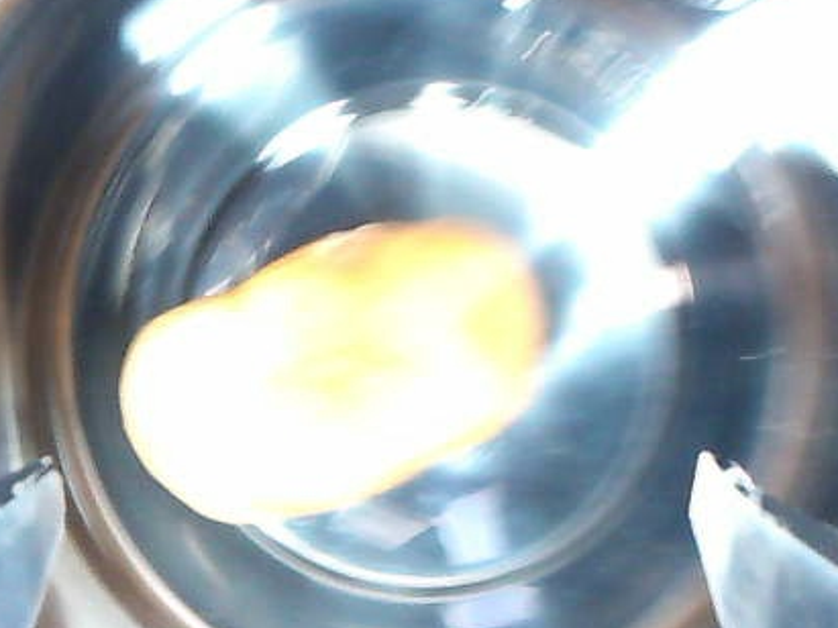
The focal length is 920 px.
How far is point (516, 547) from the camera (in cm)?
22.5
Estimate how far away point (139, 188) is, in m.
0.222
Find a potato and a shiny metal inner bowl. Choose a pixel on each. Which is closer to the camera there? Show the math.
Potato: pixel (288, 394), depth ≈ 18.5 cm
Shiny metal inner bowl: pixel (655, 56), depth ≈ 21.2 cm
Comparison: 18.5 < 21.2
Closer: potato
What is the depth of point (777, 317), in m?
0.217
